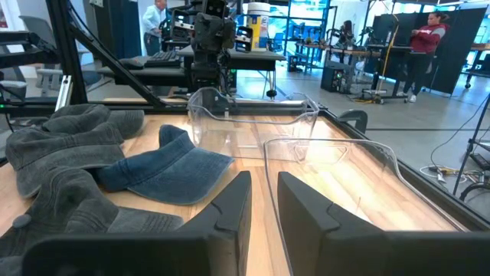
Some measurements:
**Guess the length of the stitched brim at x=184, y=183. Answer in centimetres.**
I'd put the stitched brim at x=184, y=183 at 12.9 cm.

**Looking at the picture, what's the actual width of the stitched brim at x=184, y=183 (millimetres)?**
Around 71 mm across.

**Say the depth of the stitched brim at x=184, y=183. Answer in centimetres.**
37.9 cm.

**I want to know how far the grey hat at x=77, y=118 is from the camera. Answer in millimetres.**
Somewhere near 512 mm.

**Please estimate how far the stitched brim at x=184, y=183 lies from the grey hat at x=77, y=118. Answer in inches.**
About 12.2 in, straight-line.

